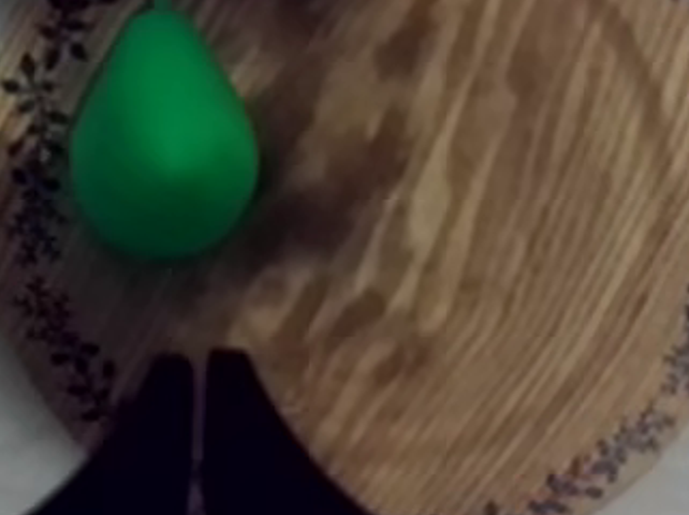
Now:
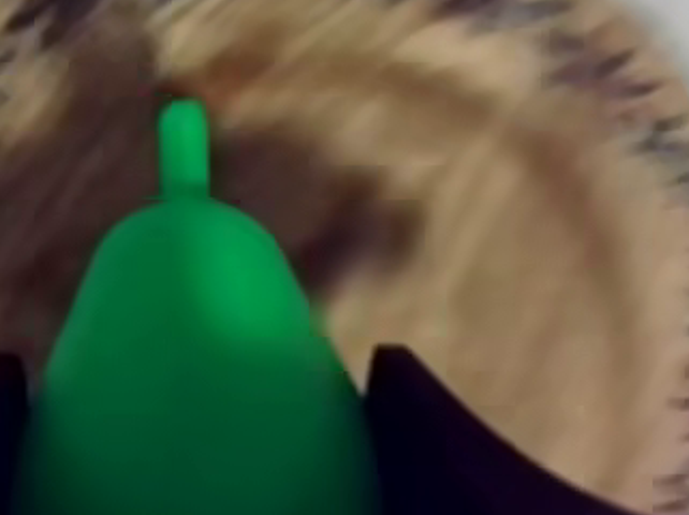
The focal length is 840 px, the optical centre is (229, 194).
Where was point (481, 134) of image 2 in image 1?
out of view
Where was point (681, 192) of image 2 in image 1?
out of view
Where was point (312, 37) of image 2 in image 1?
out of view
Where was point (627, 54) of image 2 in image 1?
out of view
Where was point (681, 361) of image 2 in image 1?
out of view
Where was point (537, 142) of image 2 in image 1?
out of view
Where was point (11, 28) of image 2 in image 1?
out of view
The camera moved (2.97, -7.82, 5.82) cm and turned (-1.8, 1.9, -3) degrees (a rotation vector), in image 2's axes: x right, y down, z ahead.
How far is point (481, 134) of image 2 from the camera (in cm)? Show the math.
In image 1: out of view, so can't triangulate
Estimated depth ≈ 22.7 cm
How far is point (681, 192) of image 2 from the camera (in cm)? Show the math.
In image 1: out of view, so can't triangulate
Estimated depth ≈ 22.3 cm
